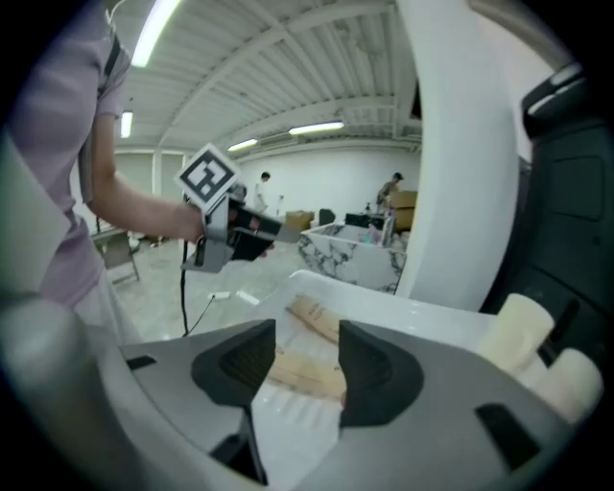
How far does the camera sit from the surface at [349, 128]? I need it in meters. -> 2.882 m.
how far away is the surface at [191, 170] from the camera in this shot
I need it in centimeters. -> 13.4 cm from the camera.
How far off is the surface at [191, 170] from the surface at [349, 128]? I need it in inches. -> Estimated: 162.1 in.
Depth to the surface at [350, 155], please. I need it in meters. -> It's 3.393 m away.
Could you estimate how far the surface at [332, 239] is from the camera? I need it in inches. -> Looks like 23.3 in.
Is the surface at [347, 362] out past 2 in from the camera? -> yes
